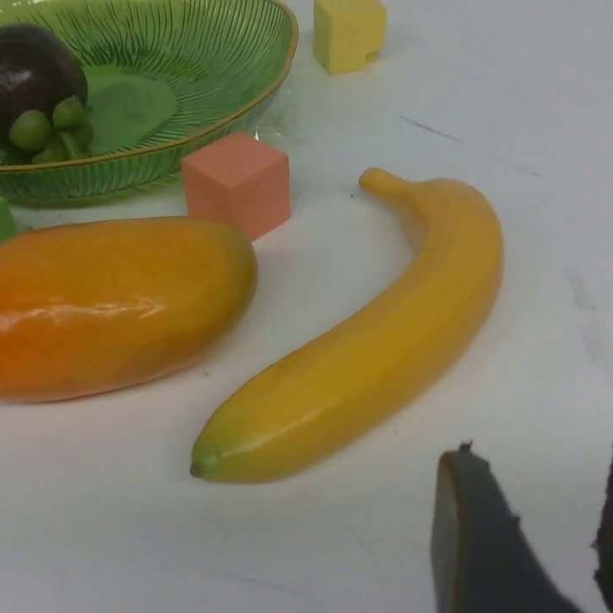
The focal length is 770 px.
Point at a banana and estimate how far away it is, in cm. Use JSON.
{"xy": [375, 340], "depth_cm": 26.3}
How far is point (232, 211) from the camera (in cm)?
34.0
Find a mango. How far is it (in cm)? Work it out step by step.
Pixel: (93, 306)
Edge pixels: (78, 224), (105, 392)
Apparent size = √((105 − 78)² + (392 − 224)²) = 170 px
Real size ≈ 6.3 cm
Distance = focal length × real size ÷ apparent size = 770 × 6.3 ÷ 170 = 28.5 cm
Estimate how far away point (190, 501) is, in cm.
25.6
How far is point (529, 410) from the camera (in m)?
0.28
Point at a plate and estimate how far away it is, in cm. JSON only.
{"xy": [211, 51], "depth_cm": 47.7}
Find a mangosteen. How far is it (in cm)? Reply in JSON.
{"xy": [20, 77], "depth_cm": 36.9}
